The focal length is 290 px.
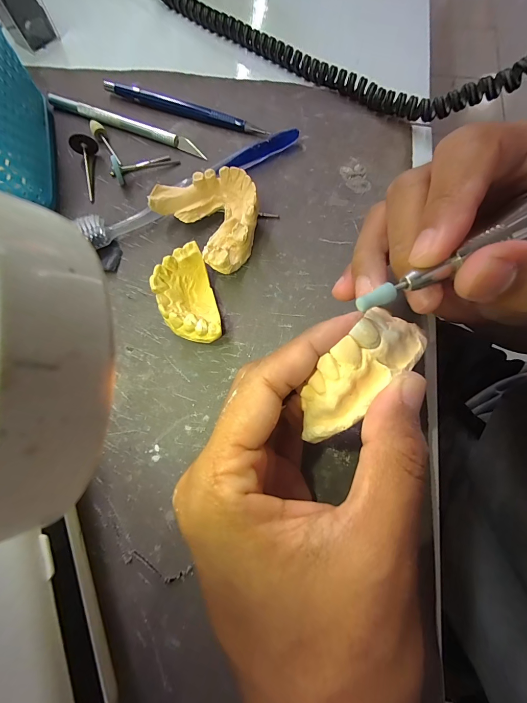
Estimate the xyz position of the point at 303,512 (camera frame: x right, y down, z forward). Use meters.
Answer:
(0.012, 0.050, 0.091)

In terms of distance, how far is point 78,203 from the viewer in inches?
8.20

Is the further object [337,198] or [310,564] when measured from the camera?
[337,198]

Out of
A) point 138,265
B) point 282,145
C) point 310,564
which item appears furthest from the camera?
point 282,145

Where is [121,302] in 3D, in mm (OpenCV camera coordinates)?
(-88, -31, 184)

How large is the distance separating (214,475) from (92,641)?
0.282ft

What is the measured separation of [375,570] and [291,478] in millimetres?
61

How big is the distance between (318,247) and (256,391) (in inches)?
5.23

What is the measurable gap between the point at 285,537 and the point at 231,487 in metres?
0.02

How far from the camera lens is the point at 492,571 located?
22.5 centimetres

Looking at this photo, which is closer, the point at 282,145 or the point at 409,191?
the point at 409,191

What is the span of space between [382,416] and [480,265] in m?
0.06

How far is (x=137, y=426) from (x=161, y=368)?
0.111 feet

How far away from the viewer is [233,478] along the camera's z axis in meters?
0.09

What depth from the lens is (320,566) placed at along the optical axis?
8.0 cm

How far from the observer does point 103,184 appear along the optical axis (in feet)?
0.70

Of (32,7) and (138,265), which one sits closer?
(138,265)

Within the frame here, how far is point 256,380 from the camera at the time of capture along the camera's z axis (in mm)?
100

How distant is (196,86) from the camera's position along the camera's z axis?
24.4 cm

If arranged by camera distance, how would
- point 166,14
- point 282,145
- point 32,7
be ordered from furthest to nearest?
point 166,14 → point 32,7 → point 282,145

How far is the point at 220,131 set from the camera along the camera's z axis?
0.23 m

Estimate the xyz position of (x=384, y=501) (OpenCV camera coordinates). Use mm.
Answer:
(34, 42, 82)

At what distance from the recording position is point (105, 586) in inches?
5.35
